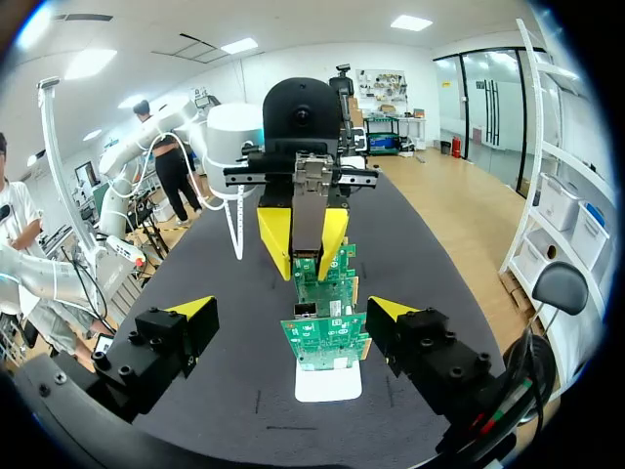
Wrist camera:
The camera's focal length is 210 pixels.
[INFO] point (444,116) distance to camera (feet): 10.6
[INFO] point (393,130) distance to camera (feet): 11.9
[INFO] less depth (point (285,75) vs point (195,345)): point (195,345)
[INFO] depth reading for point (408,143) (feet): 11.1
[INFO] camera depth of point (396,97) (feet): 10.8
